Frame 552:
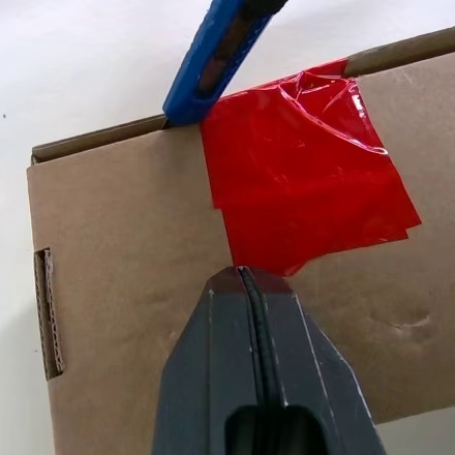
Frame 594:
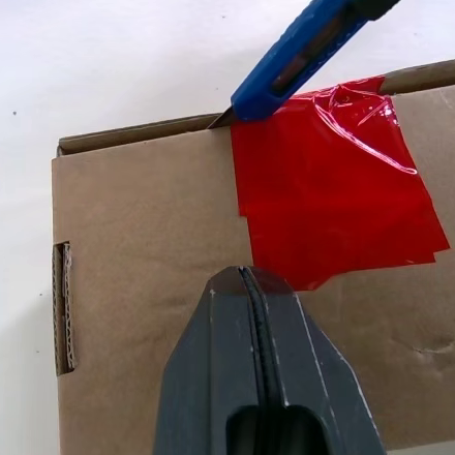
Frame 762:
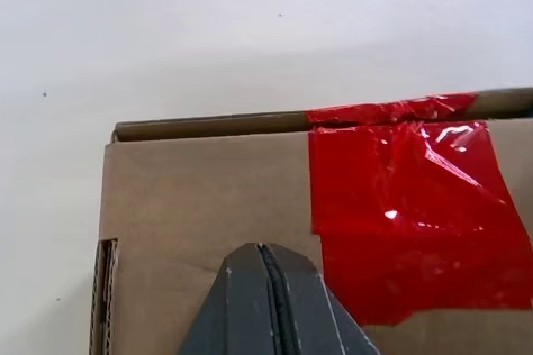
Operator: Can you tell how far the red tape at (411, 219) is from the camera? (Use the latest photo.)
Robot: about 4.0 inches
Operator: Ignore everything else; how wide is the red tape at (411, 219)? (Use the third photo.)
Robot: about 1.8 inches
